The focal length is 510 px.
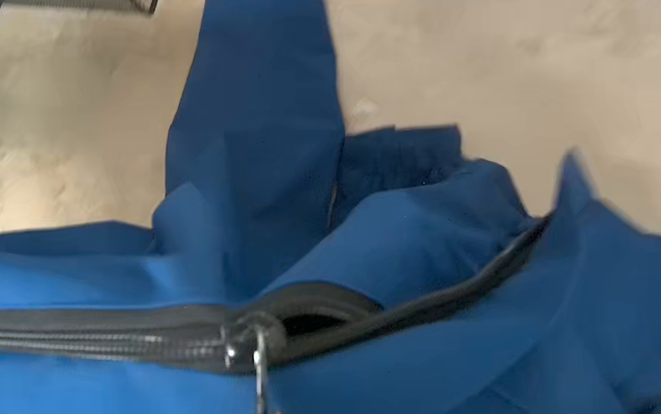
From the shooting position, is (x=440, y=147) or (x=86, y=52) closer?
(x=440, y=147)

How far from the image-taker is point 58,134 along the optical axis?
61.3 cm

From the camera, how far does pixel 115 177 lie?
22.61 inches

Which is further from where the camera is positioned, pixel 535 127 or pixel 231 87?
pixel 231 87

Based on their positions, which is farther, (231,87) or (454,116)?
(231,87)

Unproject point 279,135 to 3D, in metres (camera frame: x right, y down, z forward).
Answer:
(-0.055, -0.069, 0.513)

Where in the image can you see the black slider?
[247,345]

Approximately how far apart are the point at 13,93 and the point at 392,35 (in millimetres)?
515

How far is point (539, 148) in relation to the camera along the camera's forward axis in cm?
47.7

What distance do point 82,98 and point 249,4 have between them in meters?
0.249

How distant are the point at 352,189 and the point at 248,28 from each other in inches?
8.45

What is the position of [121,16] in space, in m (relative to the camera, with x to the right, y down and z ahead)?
(-0.282, -0.240, 0.644)

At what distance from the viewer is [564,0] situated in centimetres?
50.9

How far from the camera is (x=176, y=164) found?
0.545 metres

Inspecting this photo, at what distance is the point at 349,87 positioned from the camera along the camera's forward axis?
1.755 feet

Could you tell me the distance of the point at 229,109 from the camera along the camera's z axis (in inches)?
21.26

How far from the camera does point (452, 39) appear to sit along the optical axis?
20.62 inches

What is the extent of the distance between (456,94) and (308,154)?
0.151 meters
